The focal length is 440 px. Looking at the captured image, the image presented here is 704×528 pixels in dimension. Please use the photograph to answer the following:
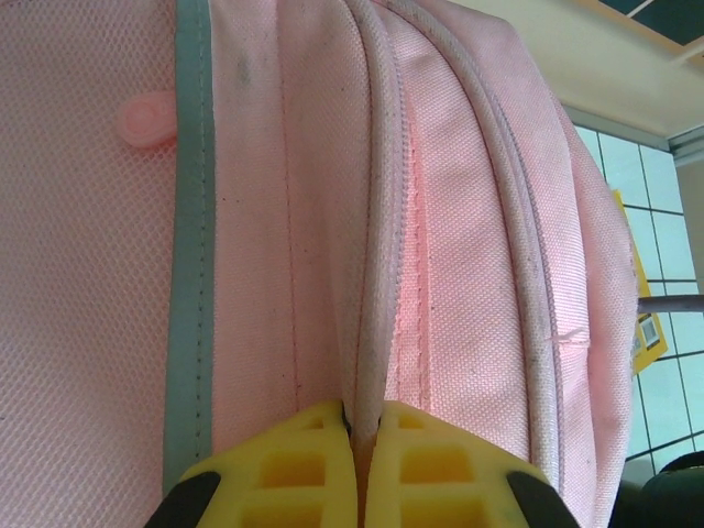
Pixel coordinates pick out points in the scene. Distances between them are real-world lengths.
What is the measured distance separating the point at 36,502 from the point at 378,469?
0.07 m

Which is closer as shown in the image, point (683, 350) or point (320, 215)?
point (320, 215)

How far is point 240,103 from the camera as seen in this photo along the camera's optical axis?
0.10 m

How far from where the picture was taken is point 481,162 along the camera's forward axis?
0.11 metres

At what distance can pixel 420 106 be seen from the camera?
0.353ft

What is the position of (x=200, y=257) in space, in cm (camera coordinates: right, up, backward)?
(-3.3, 0.2, -9.6)

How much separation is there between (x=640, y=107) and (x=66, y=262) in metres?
0.69

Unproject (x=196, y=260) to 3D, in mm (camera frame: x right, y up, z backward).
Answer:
(-34, 1, -96)

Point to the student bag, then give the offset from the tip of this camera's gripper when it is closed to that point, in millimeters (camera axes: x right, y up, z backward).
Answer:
[462, 220], offset (26, 46, -14)

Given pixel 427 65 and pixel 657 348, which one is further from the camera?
pixel 657 348

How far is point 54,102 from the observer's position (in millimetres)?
96

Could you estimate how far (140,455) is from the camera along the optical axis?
0.293 feet

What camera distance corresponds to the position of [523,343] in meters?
0.10

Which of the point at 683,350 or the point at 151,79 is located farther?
the point at 683,350

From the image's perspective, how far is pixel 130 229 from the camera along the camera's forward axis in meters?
0.10

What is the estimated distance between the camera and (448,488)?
6.0 centimetres

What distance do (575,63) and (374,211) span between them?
19.63 inches

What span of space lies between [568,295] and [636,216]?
0.57 metres
